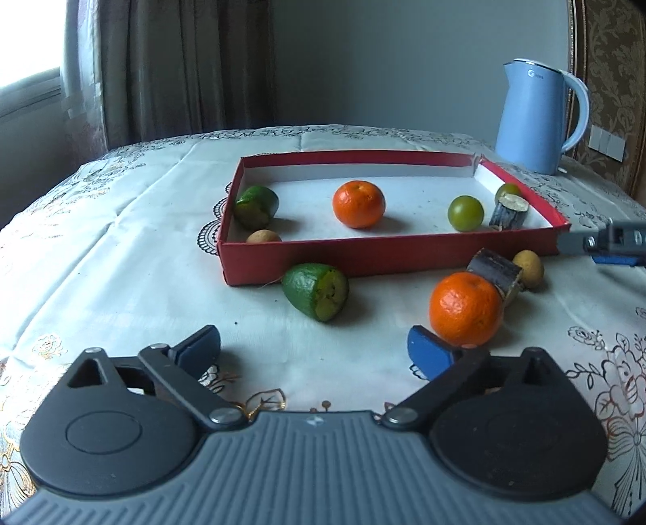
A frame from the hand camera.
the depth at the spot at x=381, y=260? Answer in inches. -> About 7.8 in
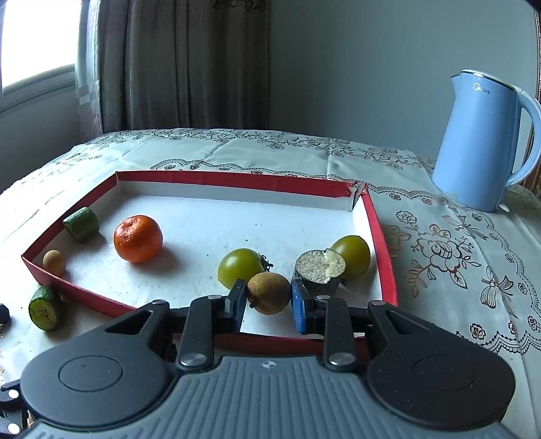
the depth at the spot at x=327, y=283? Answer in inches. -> About 6.3 in
